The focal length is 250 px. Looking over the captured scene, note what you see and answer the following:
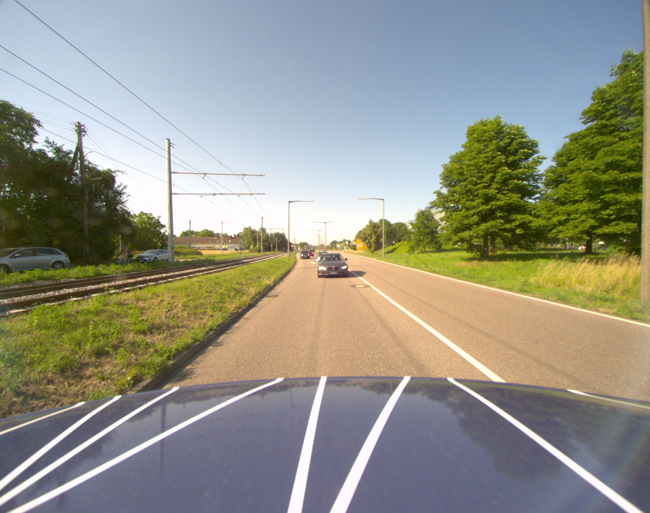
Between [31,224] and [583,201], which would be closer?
[583,201]

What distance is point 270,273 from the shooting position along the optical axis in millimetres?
14762

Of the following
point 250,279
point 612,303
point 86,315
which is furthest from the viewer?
point 250,279

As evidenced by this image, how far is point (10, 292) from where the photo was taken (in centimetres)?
864

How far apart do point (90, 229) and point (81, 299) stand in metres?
19.0

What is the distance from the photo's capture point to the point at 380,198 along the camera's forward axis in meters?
35.5

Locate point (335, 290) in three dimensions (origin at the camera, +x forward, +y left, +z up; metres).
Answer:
(10.48, -0.46, -1.45)

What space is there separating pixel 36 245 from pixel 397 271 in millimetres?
26128

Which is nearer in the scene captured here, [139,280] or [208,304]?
[208,304]

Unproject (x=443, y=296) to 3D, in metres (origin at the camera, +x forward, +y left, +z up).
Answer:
(8.70, -4.18, -1.41)

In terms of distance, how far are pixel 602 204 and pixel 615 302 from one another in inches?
329

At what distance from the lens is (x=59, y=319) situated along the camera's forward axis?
3826 mm

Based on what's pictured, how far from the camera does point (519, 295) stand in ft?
27.3

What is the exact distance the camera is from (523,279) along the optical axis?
11.5m

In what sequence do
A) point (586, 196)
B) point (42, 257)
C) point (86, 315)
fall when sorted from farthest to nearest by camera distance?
point (42, 257), point (586, 196), point (86, 315)

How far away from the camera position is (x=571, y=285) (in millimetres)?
8598

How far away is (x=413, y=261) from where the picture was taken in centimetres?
2564

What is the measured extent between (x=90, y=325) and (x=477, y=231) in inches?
760

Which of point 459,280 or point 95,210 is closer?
point 459,280

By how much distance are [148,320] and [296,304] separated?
4220mm

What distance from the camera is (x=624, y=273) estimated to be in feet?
24.7

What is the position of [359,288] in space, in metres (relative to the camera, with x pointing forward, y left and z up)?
(10.77, -1.51, -1.40)

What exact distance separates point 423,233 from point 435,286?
146 feet
